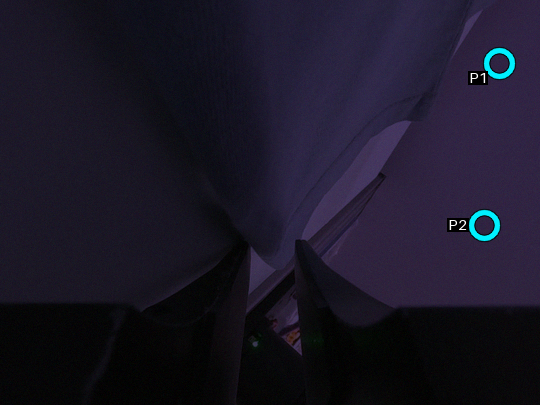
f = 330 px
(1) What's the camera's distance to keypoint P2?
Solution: around 42.1 cm
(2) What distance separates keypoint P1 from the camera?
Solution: around 33.9 cm
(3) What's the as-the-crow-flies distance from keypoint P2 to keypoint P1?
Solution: around 19.7 cm
